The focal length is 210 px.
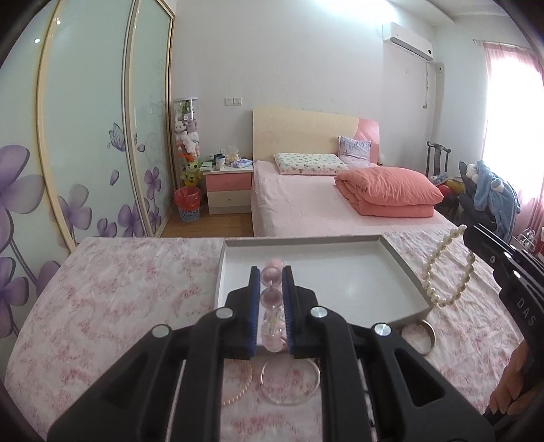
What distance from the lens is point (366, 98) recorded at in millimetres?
1967

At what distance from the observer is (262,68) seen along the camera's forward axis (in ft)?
5.642

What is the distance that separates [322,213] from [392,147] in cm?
192.6

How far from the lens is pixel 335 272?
0.351 m

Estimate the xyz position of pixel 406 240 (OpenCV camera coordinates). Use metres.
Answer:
(0.340, 0.047, 0.445)

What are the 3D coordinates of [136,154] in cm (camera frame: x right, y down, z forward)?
(-98.9, -49.1, 124.8)

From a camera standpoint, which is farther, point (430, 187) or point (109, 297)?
point (430, 187)

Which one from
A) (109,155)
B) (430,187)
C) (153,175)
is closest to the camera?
(109,155)

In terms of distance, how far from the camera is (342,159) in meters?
2.023

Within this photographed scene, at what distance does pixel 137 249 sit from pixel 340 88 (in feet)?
7.901

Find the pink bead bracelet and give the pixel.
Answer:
[271, 299]

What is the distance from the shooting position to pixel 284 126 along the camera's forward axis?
1.995 m

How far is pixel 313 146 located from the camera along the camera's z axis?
2.115 metres

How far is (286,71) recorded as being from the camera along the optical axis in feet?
5.775

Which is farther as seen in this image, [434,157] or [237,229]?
[434,157]

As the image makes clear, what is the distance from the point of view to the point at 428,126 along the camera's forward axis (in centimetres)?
217.8

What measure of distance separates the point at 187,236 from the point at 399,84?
3.050 m

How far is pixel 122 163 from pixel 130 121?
0.297m
